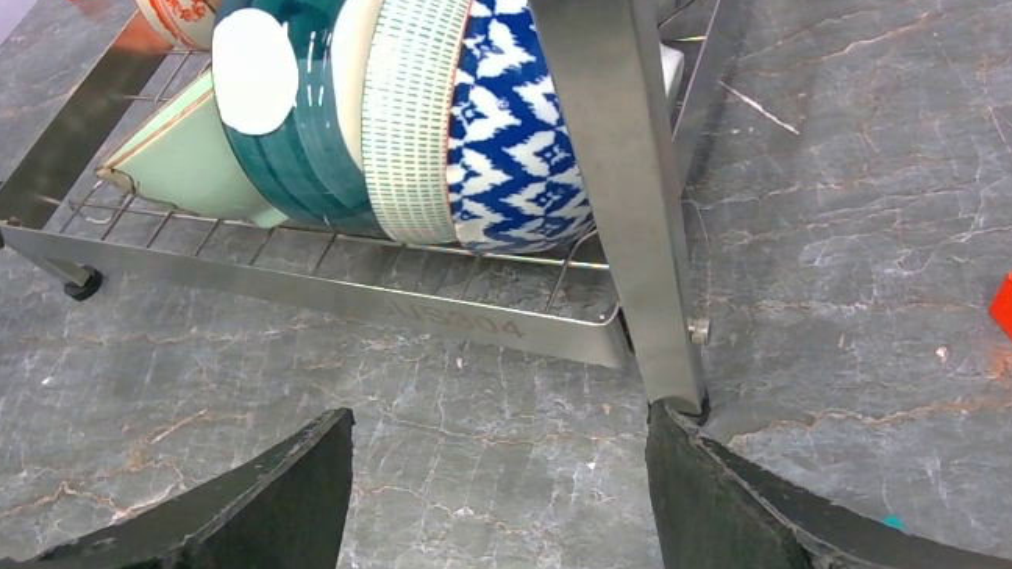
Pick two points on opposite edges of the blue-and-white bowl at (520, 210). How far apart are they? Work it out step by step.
Physical size ≈ 7.7 cm
Opposite edges: (468, 19), (531, 252)
Size in the image = √((531 - 468)² + (252 - 19)²) = 241 px
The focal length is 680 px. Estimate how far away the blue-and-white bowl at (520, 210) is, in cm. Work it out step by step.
Depth = focal length × physical size / size in the image = 680 × 7.7 / 241 = 21.7 cm
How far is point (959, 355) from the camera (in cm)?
23.9
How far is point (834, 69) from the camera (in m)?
0.317
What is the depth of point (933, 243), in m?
0.262
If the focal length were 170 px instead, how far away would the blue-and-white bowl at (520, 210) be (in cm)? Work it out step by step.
Depth = focal length × physical size / size in the image = 170 × 7.7 / 241 = 5.4 cm
